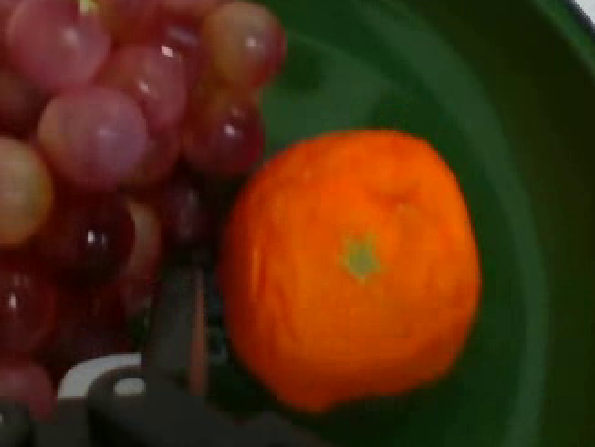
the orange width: 5.7 cm
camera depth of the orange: 23.0 cm
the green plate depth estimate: 29.1 cm
